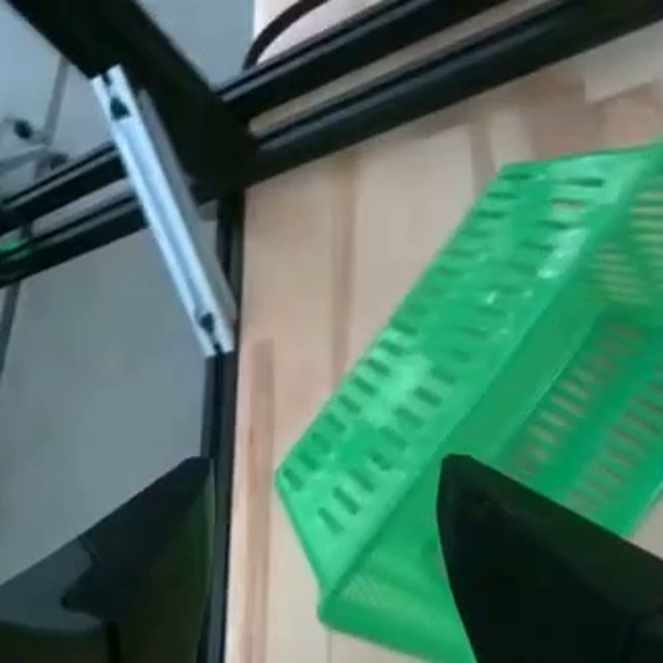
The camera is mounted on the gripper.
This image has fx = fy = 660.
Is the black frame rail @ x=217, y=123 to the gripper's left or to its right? Pretty sure it's left.
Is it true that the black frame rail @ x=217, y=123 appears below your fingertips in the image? No.
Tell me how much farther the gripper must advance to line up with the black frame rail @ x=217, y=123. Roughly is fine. 29 cm ahead.
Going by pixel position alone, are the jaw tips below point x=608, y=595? No.
